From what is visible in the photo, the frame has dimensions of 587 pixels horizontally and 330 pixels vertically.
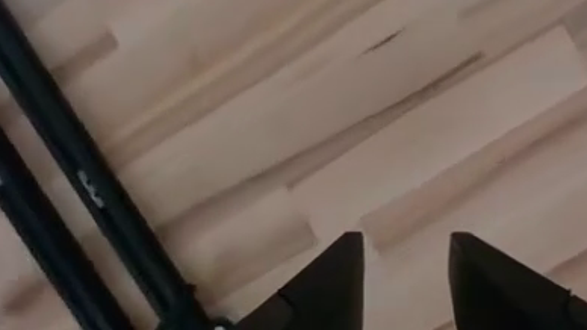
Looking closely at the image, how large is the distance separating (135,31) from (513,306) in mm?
334

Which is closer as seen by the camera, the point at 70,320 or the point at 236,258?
the point at 236,258

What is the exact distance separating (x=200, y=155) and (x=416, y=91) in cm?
15.4

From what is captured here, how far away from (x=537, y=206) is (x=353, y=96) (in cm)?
14.1

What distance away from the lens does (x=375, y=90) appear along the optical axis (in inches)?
12.50

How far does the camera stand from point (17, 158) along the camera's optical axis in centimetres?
37.6

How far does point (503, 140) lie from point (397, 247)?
0.10 metres

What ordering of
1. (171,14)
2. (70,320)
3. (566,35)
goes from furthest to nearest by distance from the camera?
(70,320) > (171,14) > (566,35)

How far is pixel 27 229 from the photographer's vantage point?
0.37m

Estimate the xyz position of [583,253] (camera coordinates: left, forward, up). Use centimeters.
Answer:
(-19.1, 29.8, -5.8)

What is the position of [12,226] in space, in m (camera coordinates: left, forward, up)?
(0.194, 0.370, -0.043)

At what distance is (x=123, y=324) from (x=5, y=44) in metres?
0.21

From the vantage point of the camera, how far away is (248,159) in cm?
34.3

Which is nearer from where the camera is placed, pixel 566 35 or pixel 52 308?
pixel 566 35

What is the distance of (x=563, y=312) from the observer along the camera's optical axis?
6.3cm

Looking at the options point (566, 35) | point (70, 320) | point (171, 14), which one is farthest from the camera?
point (70, 320)

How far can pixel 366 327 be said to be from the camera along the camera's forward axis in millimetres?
338

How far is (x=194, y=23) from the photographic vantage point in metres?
0.34

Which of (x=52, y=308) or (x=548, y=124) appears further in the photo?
(x=52, y=308)

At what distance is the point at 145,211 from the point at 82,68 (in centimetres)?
10.7

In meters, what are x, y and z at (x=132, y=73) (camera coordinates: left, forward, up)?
(0.108, 0.355, 0.062)

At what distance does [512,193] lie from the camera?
30.5 cm

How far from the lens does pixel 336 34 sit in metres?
0.32
